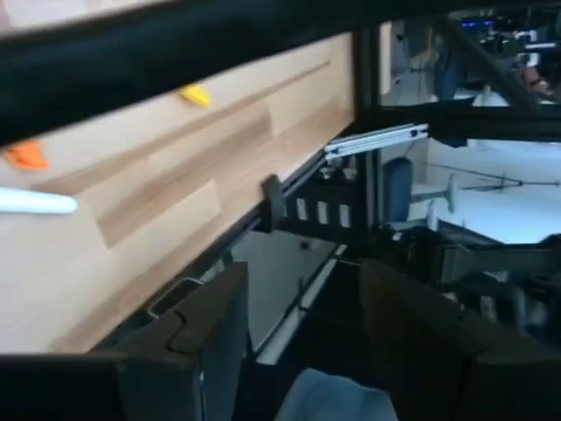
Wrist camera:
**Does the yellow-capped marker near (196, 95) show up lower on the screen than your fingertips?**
No.

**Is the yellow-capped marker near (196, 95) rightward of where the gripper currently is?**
no

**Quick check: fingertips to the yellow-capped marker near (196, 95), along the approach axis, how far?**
Around 19.8 centimetres forward.

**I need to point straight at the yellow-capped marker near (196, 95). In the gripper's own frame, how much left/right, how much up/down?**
Move the gripper 6.8 centimetres left and 4.2 centimetres up.

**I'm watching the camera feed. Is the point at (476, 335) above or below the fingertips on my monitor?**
In the photo, the point at (476, 335) is below the fingertips.

